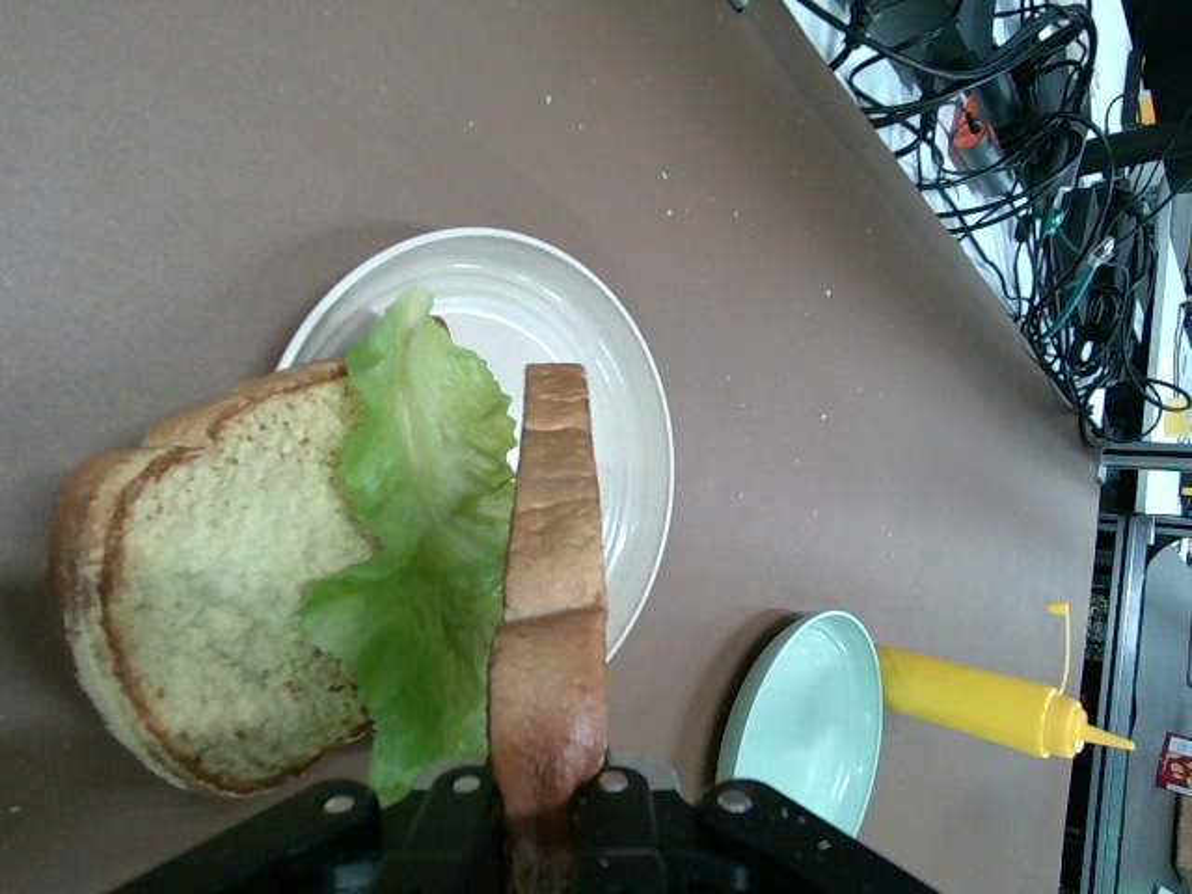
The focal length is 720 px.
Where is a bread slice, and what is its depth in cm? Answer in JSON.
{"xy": [196, 535], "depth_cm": 17.6}
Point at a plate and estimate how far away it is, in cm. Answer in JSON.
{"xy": [518, 302], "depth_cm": 29.6}
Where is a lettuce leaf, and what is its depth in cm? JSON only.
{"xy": [412, 615], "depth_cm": 20.0}
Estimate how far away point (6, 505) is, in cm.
19.3
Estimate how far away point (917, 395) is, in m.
0.626
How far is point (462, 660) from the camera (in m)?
0.200
